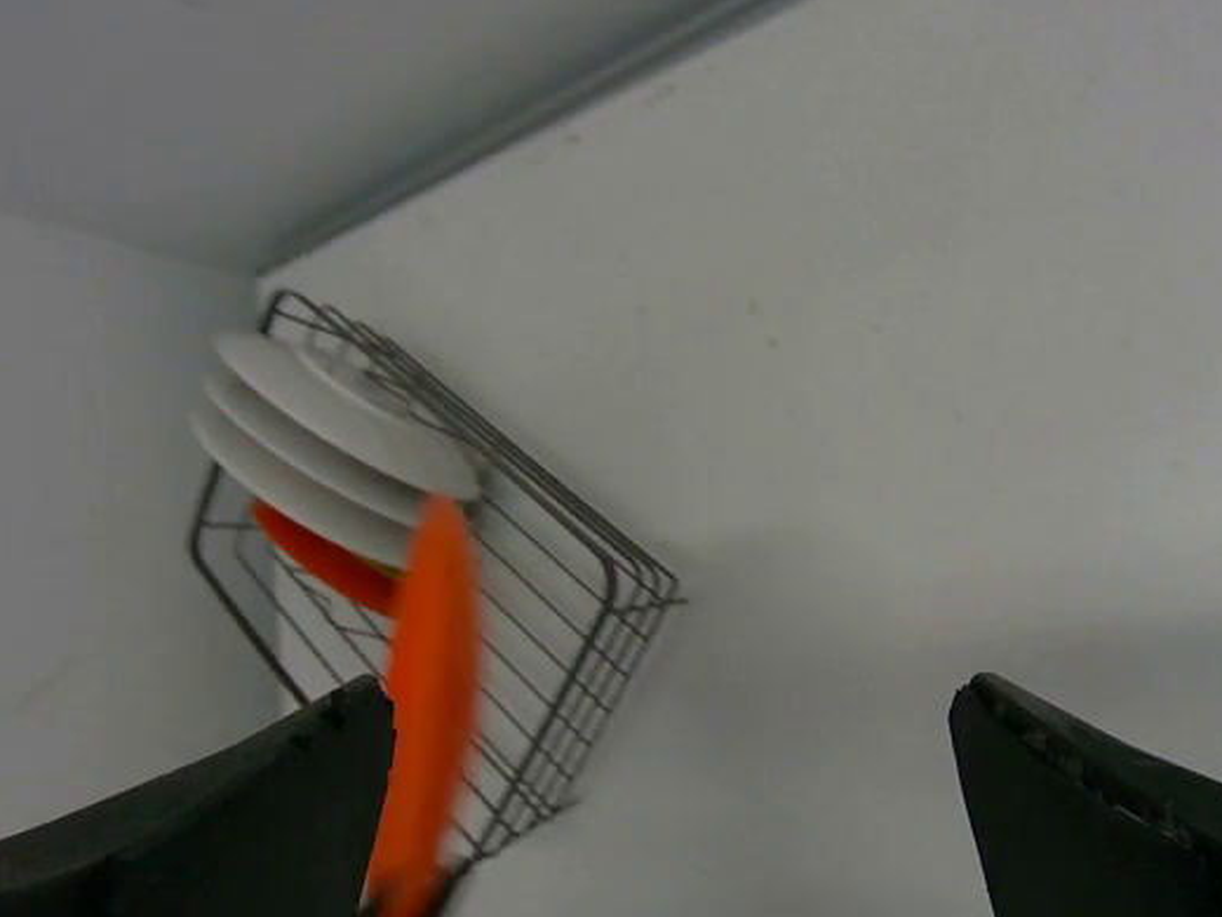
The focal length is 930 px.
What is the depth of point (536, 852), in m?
0.686
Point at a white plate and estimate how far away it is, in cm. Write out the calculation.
Position in the image: (311, 386)
Opposite edges: (224, 334), (478, 487)
Size in pixels = √((478 - 224)² + (487 - 334)²) = 297 px
Actual size ≈ 18.5 cm
Depth = focal length × actual size / size in pixels = 930 × 18.5 / 297 = 57.9 cm
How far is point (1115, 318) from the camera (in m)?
0.462
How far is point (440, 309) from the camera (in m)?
0.752
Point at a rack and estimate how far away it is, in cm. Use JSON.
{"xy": [579, 600], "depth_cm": 66.2}
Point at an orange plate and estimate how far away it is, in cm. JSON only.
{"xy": [344, 570], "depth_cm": 63.9}
